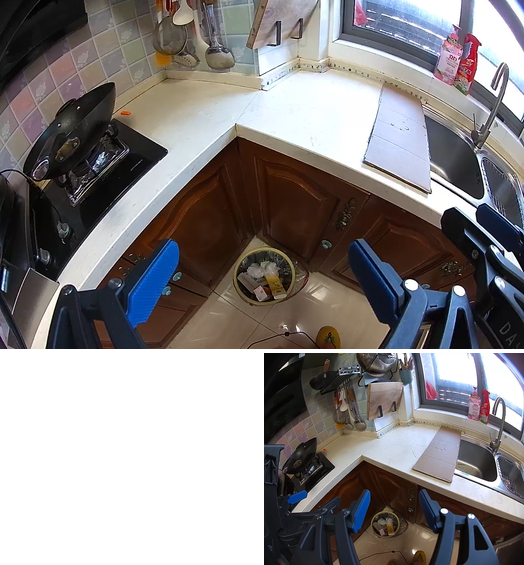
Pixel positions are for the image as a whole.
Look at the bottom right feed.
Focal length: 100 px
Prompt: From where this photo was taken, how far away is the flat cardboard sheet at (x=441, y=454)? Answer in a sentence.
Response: The depth is 42.2 centimeters.

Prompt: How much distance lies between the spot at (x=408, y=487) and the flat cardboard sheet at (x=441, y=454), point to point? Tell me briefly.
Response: Approximately 21.2 centimeters.

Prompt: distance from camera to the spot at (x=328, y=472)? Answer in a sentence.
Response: The depth is 45.6 centimeters.

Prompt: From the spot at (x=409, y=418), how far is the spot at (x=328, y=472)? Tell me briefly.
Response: 69.9 centimeters

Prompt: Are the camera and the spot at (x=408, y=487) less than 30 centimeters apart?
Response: No

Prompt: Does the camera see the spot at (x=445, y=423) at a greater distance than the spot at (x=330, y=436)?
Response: No

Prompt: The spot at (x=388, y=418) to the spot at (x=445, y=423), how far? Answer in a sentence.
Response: It's about 44.0 centimeters.

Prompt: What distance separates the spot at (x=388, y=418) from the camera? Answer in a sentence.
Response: The spot at (x=388, y=418) sits about 68.4 centimeters away.

